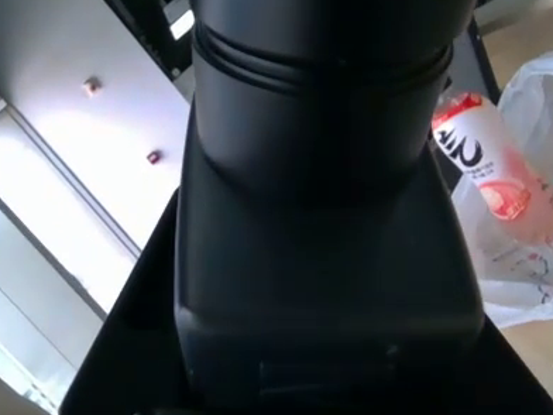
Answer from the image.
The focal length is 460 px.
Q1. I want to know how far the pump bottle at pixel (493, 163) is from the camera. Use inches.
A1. 18.7 in

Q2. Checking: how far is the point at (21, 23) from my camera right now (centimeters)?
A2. 360.3 cm

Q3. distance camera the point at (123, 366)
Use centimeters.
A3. 7.2 cm

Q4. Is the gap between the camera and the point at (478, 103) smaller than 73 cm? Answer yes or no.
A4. Yes

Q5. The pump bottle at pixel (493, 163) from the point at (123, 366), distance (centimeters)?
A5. 47.3 cm

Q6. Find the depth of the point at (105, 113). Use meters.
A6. 3.753 m

